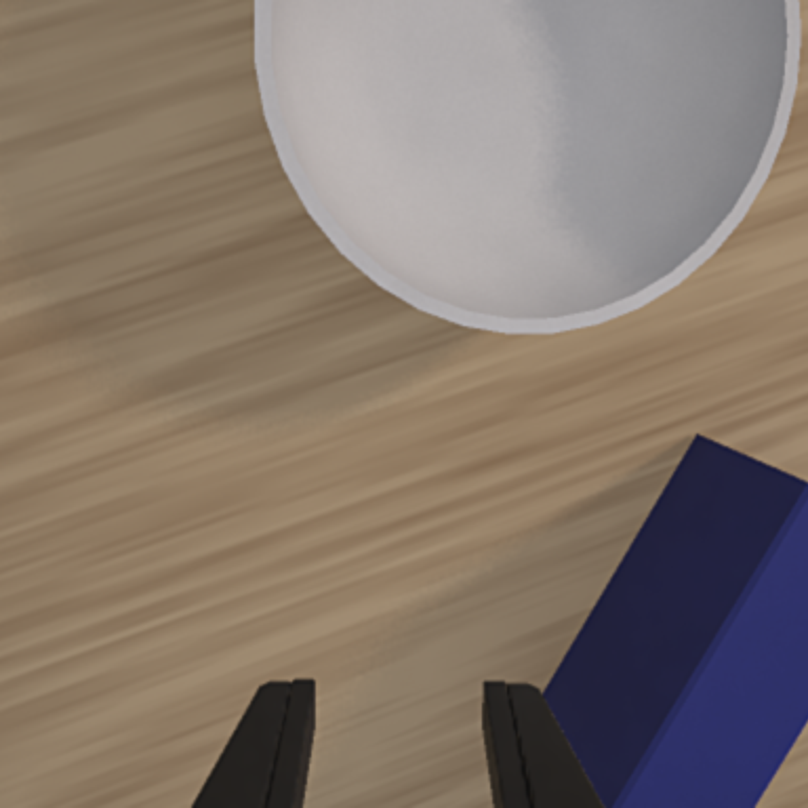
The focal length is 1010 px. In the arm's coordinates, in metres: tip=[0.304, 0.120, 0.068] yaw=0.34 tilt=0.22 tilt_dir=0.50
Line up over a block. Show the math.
Block: at (718, 634)
Going straight down, the gripper lands at: (266, 413)
Error right in the picture ≈ 0.086 m
Error up in the picture ≈ -0.040 m
Picture right, in the arm's axes = (cos(yaw), sin(yaw)) = (cos(0.34), sin(0.34)) = (0.943, 0.333)
Picture up, in the arm's axes = (-sin(yaw), cos(yaw)) = (-0.333, 0.943)
Move = error right * picture right + error up * picture up = 0.086 * (0.943, 0.333) + (-0.040) * (-0.333, 0.943) = (0.094, -0.009) m
New position = tip + move = (0.304, 0.120) + (0.094, -0.009) = (0.398, 0.111) m
Distance to move = sqrt(0.094^2 + (-0.009)^2) = 0.094 m
Lined up already (within 0.02 m)? 0.094 >= 0.02, so no
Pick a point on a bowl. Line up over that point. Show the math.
Bowl: at (527, 142)
Going straight down, the gripper lands at: (266, 413)
Error right in the picture ≈ 0.057 m
Error up in the picture ≈ 0.059 m
Picture right, in the arm's axes = (cos(yaw), sin(yaw)) = (cos(0.34), sin(0.34)) = (0.943, 0.333)
Picture up, in the arm's axes = (-sin(yaw), cos(yaw)) = (-0.333, 0.943)
Move = error right * picture right + error up * picture up = 0.057 * (0.943, 0.333) + 0.059 * (-0.333, 0.943) = (0.034, 0.075) m
New position = tip + move = (0.304, 0.120) + (0.034, 0.075) = (0.338, 0.195) m
Distance to move = sqrt(0.034^2 + 0.075^2) = 0.082 m
Lined up already (within 0.02 m)? 0.082 >= 0.02, so no
